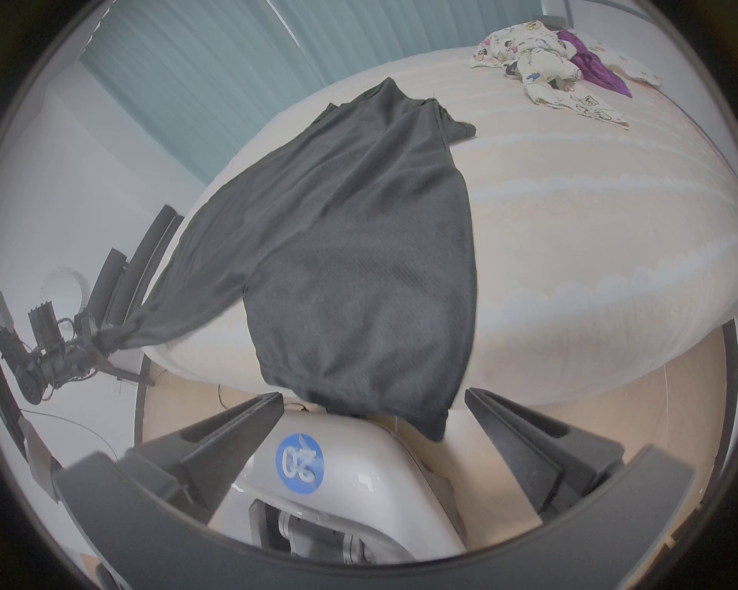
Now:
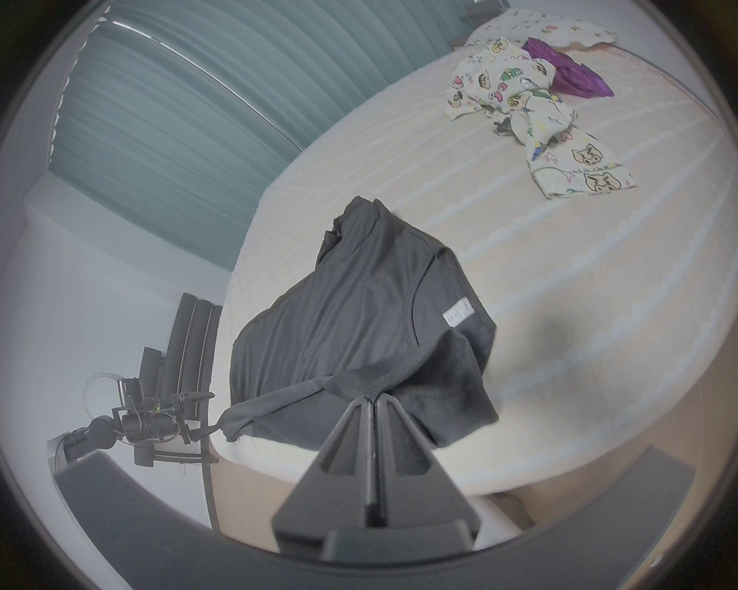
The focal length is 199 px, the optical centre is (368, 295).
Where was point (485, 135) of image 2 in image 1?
[495, 75]
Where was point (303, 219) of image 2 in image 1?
[301, 120]
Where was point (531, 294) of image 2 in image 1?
[503, 139]
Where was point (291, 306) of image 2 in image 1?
[257, 171]
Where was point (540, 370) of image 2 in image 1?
[512, 185]
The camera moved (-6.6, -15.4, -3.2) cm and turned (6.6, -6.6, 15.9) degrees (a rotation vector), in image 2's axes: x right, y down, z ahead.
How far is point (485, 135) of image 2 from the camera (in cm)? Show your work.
Same point in image 1: (495, 75)
Lens distortion: too large to triangulate
Estimated depth ≈ 26.7 cm
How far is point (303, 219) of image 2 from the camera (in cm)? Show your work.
Same point in image 1: (301, 120)
Lens distortion: too large to triangulate
Estimated depth ≈ 53.1 cm
